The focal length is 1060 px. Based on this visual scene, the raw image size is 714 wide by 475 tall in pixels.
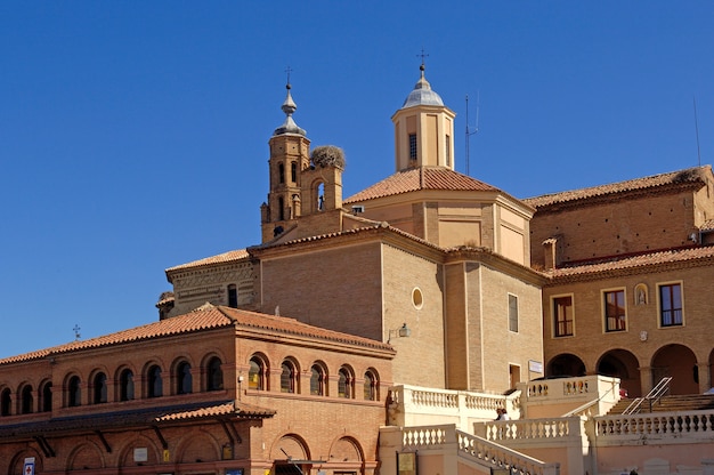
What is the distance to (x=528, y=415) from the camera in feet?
116

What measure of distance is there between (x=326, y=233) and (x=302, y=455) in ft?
29.6

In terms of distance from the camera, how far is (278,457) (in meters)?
27.2

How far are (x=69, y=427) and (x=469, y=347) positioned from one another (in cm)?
1322

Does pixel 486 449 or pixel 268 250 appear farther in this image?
pixel 268 250

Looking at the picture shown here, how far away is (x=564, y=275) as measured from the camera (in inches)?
1651

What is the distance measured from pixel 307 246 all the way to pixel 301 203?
2.37 meters

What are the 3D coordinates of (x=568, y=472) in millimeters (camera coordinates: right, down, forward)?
(5615, 6221, 28234)

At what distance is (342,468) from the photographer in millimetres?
29219

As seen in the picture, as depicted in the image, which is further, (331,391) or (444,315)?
(444,315)

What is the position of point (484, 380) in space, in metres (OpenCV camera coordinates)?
(4.18, 4.71, 35.00)

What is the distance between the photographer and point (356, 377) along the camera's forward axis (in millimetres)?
30344

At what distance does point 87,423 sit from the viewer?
95.0 ft

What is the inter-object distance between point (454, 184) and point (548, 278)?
6049 mm

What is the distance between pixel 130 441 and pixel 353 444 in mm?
6107

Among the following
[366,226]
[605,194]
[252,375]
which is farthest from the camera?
[605,194]

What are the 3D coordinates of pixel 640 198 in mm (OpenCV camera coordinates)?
(12056, -1674, 45250)

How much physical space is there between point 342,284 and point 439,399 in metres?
4.72

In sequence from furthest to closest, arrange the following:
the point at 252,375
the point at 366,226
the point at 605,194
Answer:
the point at 605,194 > the point at 366,226 > the point at 252,375

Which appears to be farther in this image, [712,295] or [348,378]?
[712,295]

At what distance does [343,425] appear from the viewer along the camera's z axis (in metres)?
29.5

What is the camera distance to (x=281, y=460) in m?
27.1

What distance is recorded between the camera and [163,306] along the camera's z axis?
174 ft
